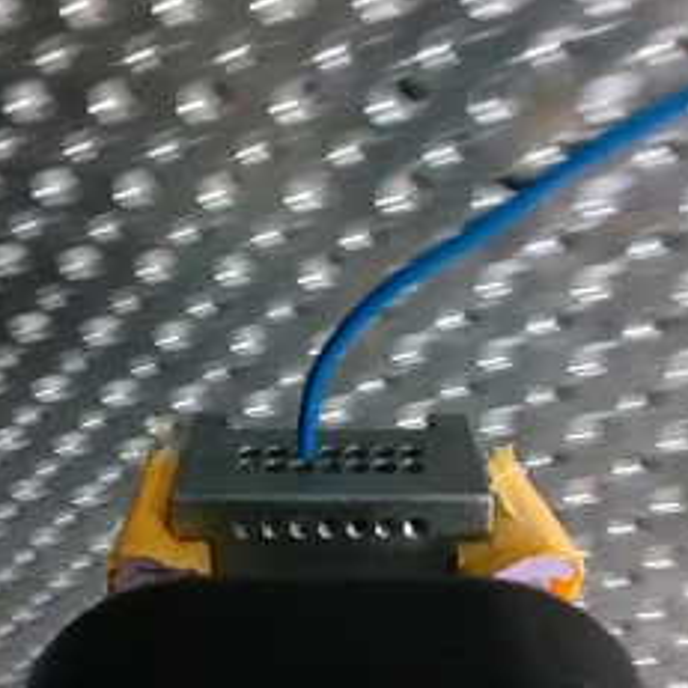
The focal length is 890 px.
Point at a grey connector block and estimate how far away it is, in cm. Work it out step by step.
Pixel: (367, 510)
Edges: (174, 495), (489, 495)
Apparent size = 489 − 174 = 315 px
Real size ≈ 4.1 cm
Distance = focal length × real size / apparent size = 890 × 4.1 / 315 = 11.6 cm
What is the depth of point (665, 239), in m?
0.182
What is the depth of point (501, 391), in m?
0.212
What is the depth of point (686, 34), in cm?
16.0
